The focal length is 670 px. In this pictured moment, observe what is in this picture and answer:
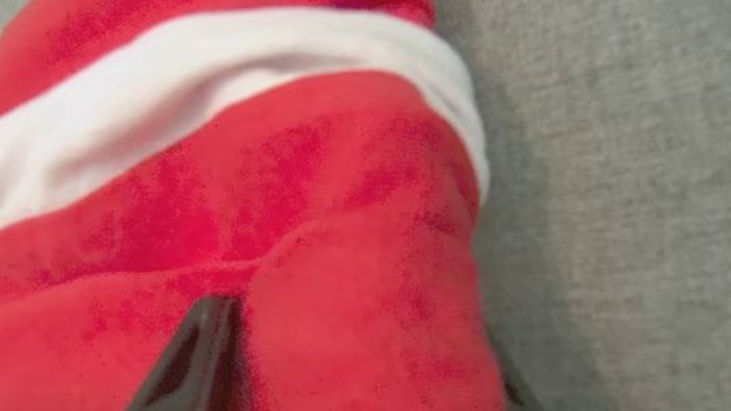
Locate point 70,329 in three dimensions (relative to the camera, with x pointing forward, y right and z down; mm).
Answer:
(115, -53, 22)

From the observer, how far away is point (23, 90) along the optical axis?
0.403ft

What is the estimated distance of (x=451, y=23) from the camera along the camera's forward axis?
0.360 ft

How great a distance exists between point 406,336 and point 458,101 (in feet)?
0.114

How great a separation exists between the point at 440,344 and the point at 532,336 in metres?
0.021

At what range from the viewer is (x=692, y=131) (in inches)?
3.43

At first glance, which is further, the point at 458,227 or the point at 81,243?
the point at 81,243

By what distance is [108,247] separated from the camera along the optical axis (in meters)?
0.113

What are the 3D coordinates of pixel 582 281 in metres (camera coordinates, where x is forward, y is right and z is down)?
(0.091, 0.029, 0.010)

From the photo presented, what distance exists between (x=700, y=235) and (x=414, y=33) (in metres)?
0.045

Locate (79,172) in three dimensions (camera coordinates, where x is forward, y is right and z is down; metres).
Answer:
(0.109, -0.048, -0.006)

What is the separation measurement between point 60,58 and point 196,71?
41 mm

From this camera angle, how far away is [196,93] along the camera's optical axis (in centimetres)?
10.1

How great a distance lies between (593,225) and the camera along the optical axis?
0.301 ft

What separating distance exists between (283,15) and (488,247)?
0.045 m

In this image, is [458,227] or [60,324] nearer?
[458,227]

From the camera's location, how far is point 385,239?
0.274 ft

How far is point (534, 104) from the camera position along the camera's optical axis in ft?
0.325

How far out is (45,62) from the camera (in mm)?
123
